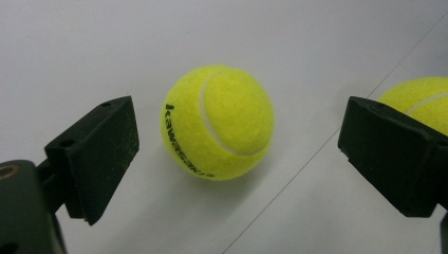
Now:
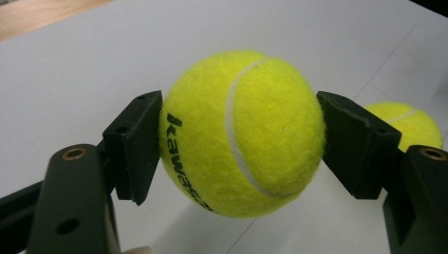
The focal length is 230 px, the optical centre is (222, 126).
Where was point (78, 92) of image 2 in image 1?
[76, 56]
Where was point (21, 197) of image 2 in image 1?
on the gripper
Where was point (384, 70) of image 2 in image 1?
[417, 52]
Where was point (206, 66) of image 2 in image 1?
moved
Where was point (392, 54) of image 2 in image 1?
[427, 35]
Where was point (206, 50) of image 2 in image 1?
[219, 19]
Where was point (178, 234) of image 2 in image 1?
[179, 216]
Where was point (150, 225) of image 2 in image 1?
[148, 204]
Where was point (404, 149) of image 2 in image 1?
out of view
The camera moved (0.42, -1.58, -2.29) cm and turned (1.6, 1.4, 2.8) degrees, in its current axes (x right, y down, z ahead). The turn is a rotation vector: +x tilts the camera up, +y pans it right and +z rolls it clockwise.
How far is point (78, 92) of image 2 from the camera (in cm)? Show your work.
In image 1: (76, 56)
Lens distortion: small
Corrected for the turn = (76, 56) rotated by (-1.6, -1.4, -2.8) degrees = (66, 69)
Parallax in y = 69 - 92 = -23 px
Pixels from centre = 69 - 126 = -57 px
Depth = (focal length * move down - pixels from centre * move ahead) / parallax = (230 * (-1.58) - (-57) * (-2.29)) / (-23) = (-363.4 - 130.53) / (-23) = -493.93 / (-23) = 21.5 cm
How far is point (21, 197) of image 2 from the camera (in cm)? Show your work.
In image 1: it moves with the camera, so can't triangulate
Depth by eye: about 6.5 cm
